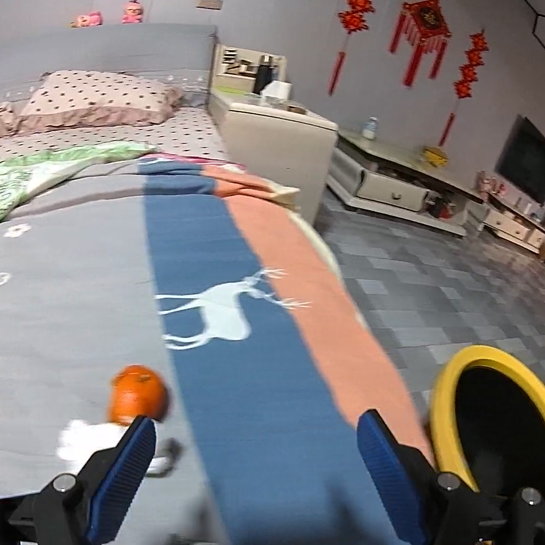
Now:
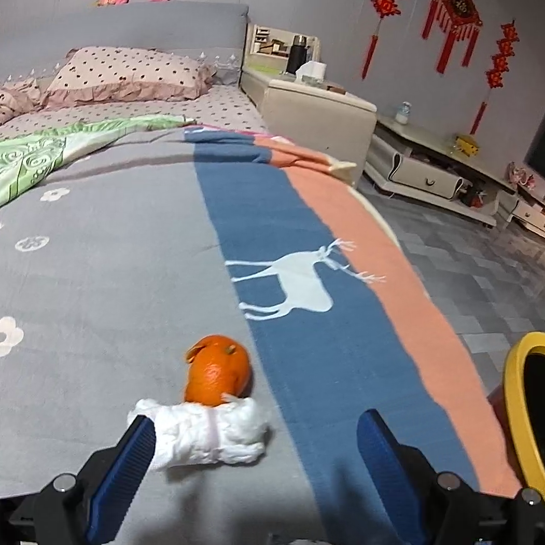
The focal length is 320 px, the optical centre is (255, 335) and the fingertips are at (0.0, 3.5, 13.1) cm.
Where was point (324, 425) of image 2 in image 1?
[229, 443]
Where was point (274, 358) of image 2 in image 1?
[189, 384]
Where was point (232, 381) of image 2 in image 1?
[144, 405]
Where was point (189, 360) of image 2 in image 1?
[114, 386]
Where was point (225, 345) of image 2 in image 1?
[139, 374]
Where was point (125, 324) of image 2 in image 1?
[69, 354]
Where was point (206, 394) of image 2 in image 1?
[122, 416]
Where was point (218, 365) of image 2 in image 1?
[132, 391]
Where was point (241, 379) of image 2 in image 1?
[154, 403]
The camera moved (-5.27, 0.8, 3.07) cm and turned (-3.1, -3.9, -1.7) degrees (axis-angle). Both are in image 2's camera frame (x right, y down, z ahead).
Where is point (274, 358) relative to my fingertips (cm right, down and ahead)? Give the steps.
In image 1: (189, 384)
Lens distortion: small
Corrected for the turn = (189, 384) rotated by (3.1, 3.9, 1.7) degrees = (211, 364)
Disparity in x = 211 - 274 = -63 px
Pixels from centre = 211 - 255 = -44 px
Depth = (focal length * move right - pixels from centre * move ahead) / disparity = (320 * (-5.27) - (-44) * 3.07) / (-63) = (-1686.4 - (-135.08)) / (-63) = -1551.32 / (-63) = 24.6 cm
Right of the camera = (x - centre x) * depth / focal length = (274 - 255) * 24.6 / 320 = 1.5 cm
Down from the camera = (y - centre y) * depth / focal length = (358 - 335) * 24.6 / 320 = 1.8 cm
From the fingertips = (right, down, depth) - fingertips = (1.5, 1.8, 24.6) - (0.0, 3.5, 13.1) = (1.5, -1.7, 11.5) cm
Between the fingers? no
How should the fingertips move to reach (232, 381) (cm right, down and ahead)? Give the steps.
In image 1: (144, 405)
Lens distortion: too large to triangulate
Depth ~ 19.7 cm
Right of the camera = (x - centre x) * depth / focal length = (232 - 255) * 19.7 / 320 = -1.4 cm
Down from the camera = (y - centre y) * depth / focal length = (381 - 335) * 19.7 / 320 = 2.8 cm
From the fingertips = (right, down, depth) - fingertips = (-1.4, 2.8, 19.7) - (0.0, 3.5, 13.1) = (-1.4, -0.7, 6.6) cm
Between the fingers? no
